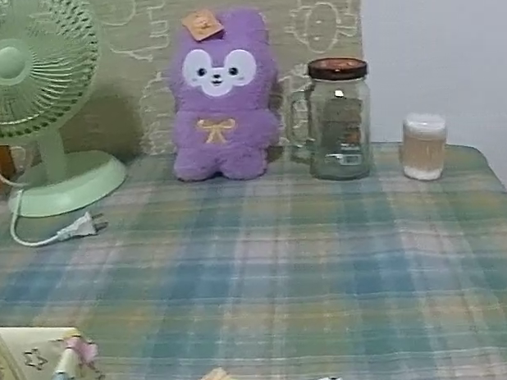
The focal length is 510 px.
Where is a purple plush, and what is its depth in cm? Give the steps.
Position in the image: (221, 80)
Edge pixels: (174, 95), (271, 92)
Size in the image = √((271 − 174)² + (95 − 92)²) = 97 px
True size ≈ 12.1 cm
Distance = focal length × true size / size in the image = 510 × 12.1 / 97 = 63.6 cm
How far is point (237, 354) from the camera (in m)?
0.377
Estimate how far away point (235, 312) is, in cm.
41.8
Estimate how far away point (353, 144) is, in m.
0.585
